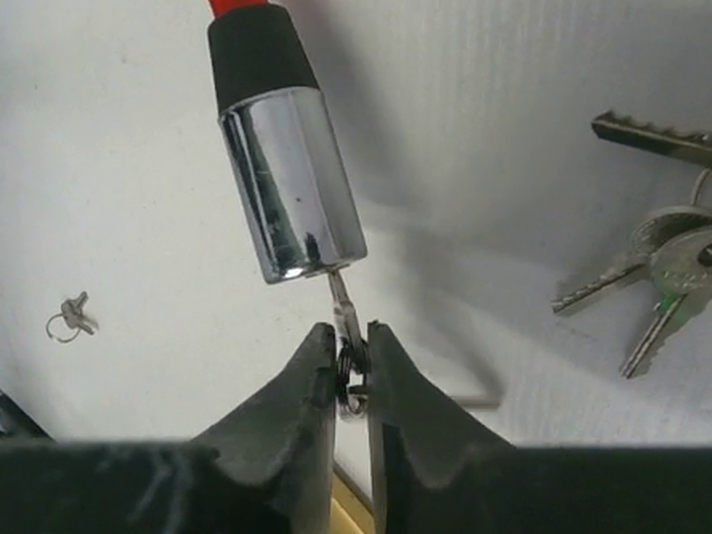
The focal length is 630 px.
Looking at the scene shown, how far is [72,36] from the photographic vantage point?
229 mm

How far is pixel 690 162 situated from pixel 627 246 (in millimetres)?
22

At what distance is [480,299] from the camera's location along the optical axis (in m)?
0.154

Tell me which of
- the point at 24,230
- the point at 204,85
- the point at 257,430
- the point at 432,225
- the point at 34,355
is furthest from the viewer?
the point at 34,355

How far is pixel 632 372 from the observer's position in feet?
0.439

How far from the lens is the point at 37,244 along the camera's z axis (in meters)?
0.334

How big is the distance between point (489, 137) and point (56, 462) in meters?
0.117

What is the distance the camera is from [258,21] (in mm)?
129

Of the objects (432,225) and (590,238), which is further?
(432,225)

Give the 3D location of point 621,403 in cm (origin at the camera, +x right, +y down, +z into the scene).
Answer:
(6.0, 3.1, 14.0)

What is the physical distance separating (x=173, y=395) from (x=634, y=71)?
0.249 m

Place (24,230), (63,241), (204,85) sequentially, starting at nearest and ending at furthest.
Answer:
(204,85)
(63,241)
(24,230)

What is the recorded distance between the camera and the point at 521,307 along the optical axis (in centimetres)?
14.7

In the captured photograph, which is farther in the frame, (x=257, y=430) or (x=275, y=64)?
(x=275, y=64)

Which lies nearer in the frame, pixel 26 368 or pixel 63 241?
pixel 63 241

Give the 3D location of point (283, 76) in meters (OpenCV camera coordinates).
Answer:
(-0.015, -0.039, 0.127)

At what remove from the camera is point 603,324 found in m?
0.135

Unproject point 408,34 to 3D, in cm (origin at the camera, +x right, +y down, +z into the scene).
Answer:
(1.2, -5.2, 13.8)

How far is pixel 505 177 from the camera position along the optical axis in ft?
0.446

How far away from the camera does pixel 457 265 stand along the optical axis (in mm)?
154

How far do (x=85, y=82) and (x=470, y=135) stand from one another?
0.167 meters

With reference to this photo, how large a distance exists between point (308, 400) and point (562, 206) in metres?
0.069

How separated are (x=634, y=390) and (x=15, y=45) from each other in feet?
0.885
